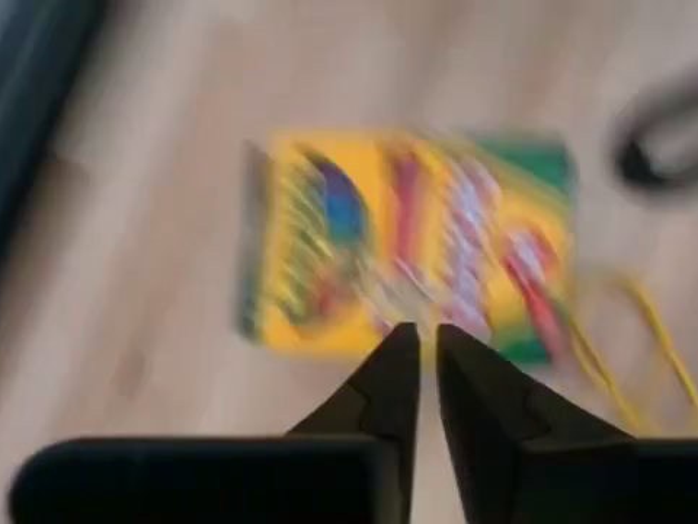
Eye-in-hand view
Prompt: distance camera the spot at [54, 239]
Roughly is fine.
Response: ~20 centimetres.

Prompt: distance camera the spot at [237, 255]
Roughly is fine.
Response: ~19 centimetres.

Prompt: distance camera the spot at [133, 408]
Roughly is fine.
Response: ~19 centimetres.

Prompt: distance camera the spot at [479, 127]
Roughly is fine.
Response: ~17 centimetres.

